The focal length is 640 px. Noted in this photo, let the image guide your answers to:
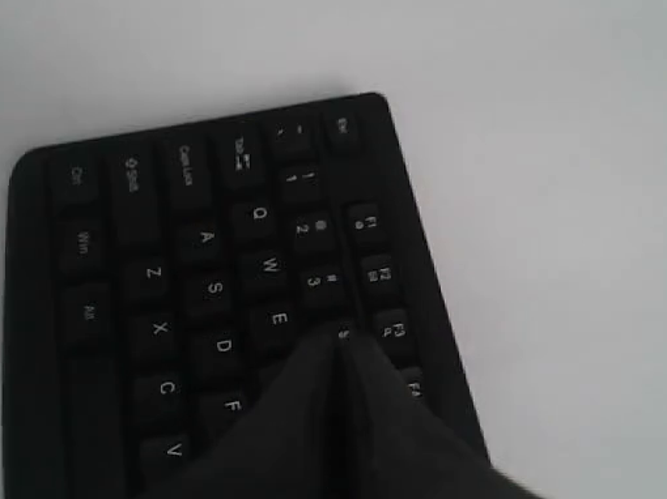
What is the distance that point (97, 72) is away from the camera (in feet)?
0.83

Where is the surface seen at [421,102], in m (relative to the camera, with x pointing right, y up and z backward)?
(0.035, 0.058, -0.255)

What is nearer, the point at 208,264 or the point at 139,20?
the point at 208,264

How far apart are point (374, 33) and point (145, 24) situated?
9.4 cm

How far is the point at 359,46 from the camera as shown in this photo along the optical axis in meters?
0.26

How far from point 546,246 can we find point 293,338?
10.1cm

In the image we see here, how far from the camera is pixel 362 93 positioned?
0.795ft

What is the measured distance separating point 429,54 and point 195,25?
9.6 cm

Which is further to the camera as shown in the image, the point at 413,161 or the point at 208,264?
the point at 413,161

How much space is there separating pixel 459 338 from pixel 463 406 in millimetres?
29

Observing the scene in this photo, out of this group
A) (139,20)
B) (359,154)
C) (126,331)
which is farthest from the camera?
(139,20)

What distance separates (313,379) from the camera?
0.314 feet

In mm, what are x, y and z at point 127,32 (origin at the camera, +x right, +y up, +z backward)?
(-84, 88, -260)

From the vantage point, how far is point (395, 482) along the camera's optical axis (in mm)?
68

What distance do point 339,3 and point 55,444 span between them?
19.7 cm

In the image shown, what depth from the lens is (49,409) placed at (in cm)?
20.1

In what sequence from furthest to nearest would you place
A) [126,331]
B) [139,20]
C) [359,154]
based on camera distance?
1. [139,20]
2. [359,154]
3. [126,331]

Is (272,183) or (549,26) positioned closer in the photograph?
(272,183)

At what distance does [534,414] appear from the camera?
0.22 meters

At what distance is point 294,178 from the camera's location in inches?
8.91

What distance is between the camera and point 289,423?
8.2 cm

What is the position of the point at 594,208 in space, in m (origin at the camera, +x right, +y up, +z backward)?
(0.098, 0.016, -0.244)
